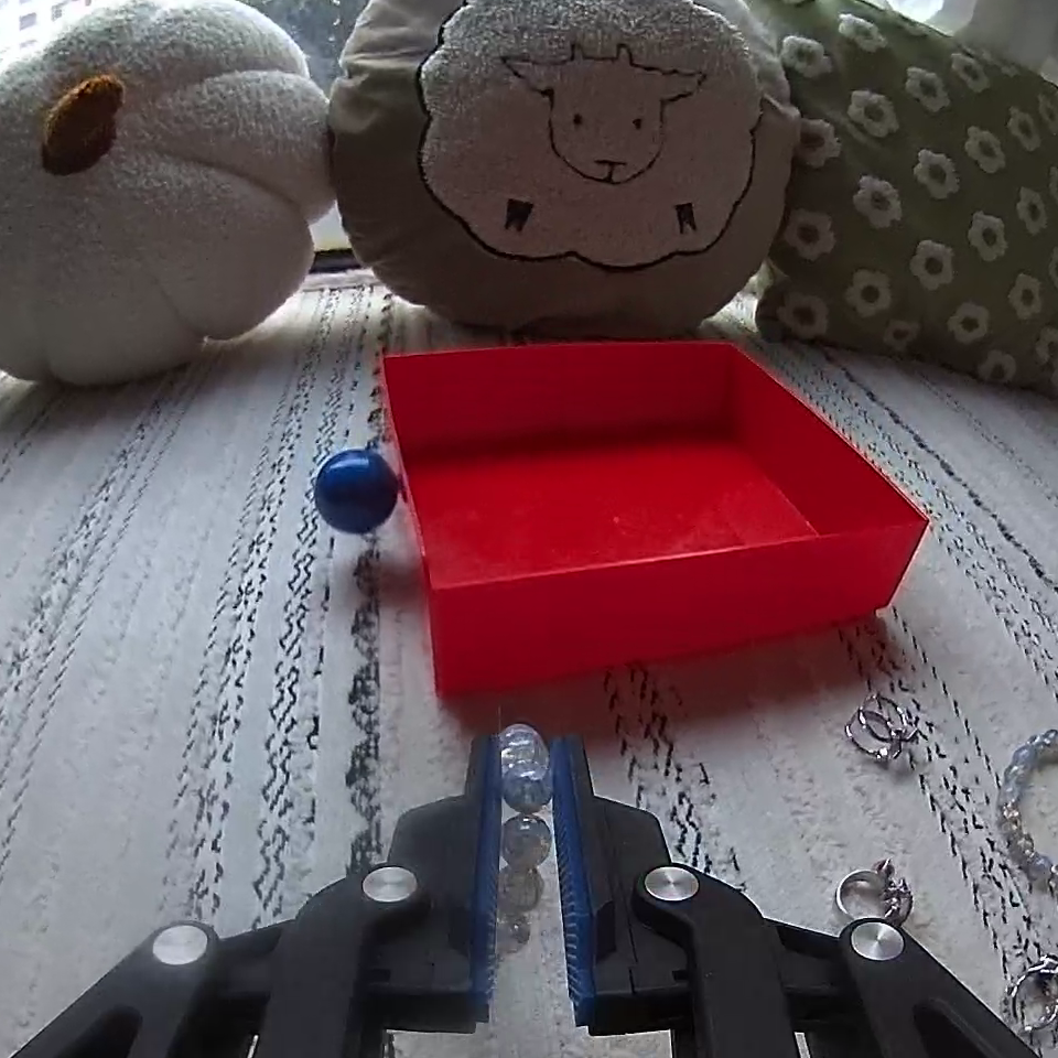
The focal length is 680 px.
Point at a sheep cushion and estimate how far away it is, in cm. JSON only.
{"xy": [573, 128], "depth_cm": 37.1}
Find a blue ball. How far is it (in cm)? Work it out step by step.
Pixel: (356, 490)
Opposite edges: (336, 451), (376, 531)
Size in the image = √((376 - 336)² + (531 - 451)²) = 89 px
Physical size ≈ 3.5 cm
Depth = focal length × physical size / size in the image = 680 × 3.5 / 89 = 26.7 cm
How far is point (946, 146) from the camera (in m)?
0.404
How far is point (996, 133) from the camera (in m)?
0.391
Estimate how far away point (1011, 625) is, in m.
0.267
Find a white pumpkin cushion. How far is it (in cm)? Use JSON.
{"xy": [128, 192], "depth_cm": 33.1}
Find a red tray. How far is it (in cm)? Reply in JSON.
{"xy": [660, 625], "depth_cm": 22.8}
